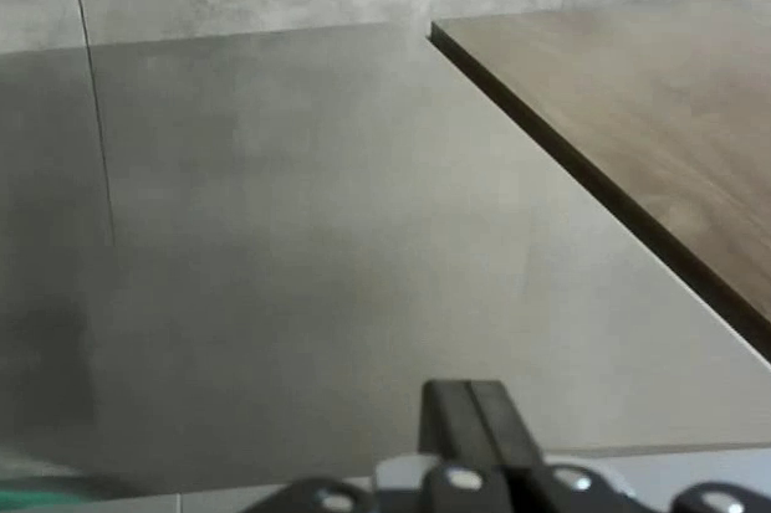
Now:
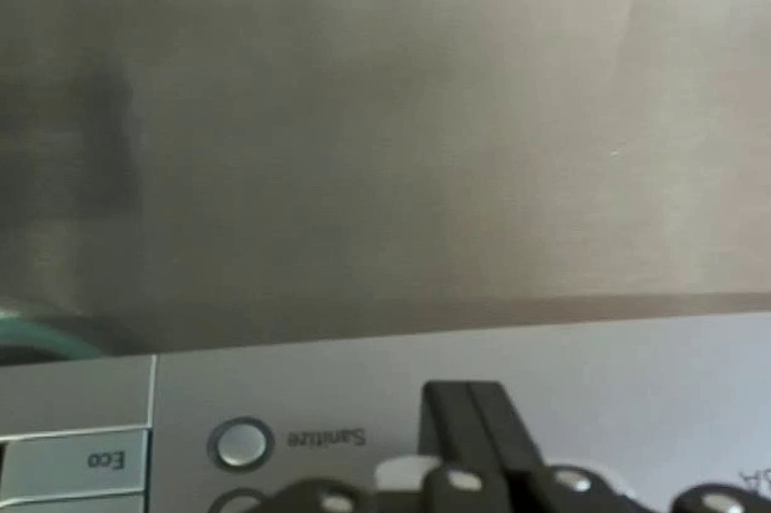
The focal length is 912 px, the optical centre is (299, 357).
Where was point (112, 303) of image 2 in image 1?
[128, 466]
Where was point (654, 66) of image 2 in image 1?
[549, 289]
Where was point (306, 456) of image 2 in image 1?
out of view
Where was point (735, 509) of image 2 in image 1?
on the gripper
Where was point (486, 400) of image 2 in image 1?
on the gripper
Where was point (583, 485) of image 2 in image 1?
on the gripper
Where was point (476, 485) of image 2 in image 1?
on the gripper
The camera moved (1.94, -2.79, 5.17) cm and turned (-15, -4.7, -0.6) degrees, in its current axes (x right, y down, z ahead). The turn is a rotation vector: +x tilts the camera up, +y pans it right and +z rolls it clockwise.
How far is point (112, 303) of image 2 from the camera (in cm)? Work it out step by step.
In image 1: (128, 466)
Lens distortion: small
With the camera's turn undone = (128, 466) rotated by (15, 4.7, 0.6) degrees = (205, 224)
Parallax in x = 205 − 112 = 93 px
Pixels from centre = 205 − 299 = -94 px
Depth = (focal length × move right − pixels from centre × move ahead) / parallax = (912 × 1.94 − (-94) × 5.17) / 93 = (1769.28 − (-485.98)) / 93 = 2255.26 / 93 = 24.3 cm
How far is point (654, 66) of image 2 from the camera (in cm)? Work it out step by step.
In image 1: (549, 289)
Lens distortion: small
With the camera's turn undone = (549, 289) rotated by (15, 4.7, 0.6) degrees = (651, 36)
Parallax in y = 36 − 66 = -30 px
Pixels from centre = 36 − 357 = -321 px
Depth = (focal length × move down − pixels from centre × move ahead) / parallax = (912 × (-2.79) − (-321) × 5.17) / (-30) = (-2544.48 − (-1659.57)) / (-30) = -884.91 / (-30) = 29.5 cm
